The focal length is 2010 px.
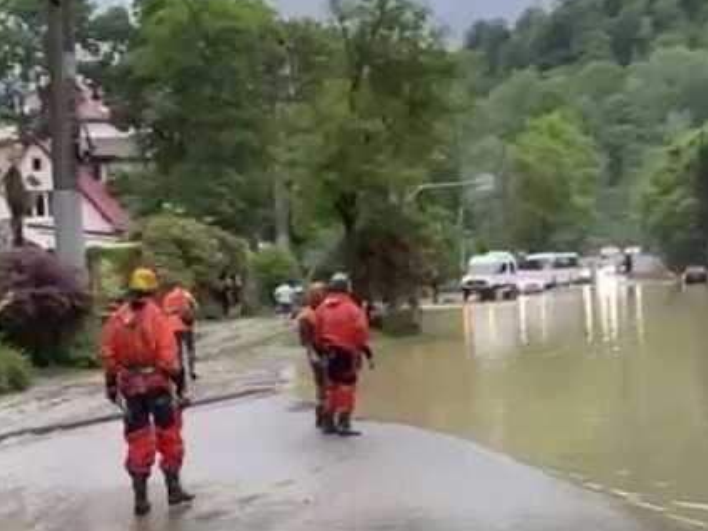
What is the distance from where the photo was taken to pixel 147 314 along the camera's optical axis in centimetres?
1425

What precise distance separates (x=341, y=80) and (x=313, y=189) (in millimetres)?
3153

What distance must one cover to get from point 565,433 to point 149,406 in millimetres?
6850

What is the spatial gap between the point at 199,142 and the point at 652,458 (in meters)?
58.9

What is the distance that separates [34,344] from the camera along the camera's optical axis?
32.6 metres

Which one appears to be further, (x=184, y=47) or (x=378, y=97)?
(x=184, y=47)

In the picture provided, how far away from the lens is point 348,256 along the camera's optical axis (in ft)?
154

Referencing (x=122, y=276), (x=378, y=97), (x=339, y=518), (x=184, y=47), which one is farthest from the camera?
(x=184, y=47)

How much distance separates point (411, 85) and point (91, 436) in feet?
101

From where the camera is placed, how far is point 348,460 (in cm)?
1760

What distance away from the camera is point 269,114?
7591 centimetres

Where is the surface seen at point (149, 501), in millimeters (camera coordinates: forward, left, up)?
(14619, 1484, -1714)

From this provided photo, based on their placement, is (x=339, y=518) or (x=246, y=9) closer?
(x=339, y=518)

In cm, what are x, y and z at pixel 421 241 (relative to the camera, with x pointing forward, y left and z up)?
(4718, -158, 57)

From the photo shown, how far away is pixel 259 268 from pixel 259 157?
11.0m

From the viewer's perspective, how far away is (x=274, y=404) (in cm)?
2416

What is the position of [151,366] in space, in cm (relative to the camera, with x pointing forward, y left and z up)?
(1409, 142, -71)

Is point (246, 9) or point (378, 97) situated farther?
point (246, 9)

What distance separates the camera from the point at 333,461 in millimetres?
17527

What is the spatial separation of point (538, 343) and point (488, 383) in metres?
12.1

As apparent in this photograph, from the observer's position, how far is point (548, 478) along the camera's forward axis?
1592cm

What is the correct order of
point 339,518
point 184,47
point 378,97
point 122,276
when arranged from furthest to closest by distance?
point 184,47 > point 378,97 > point 122,276 > point 339,518

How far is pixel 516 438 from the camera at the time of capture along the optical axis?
19.6 metres
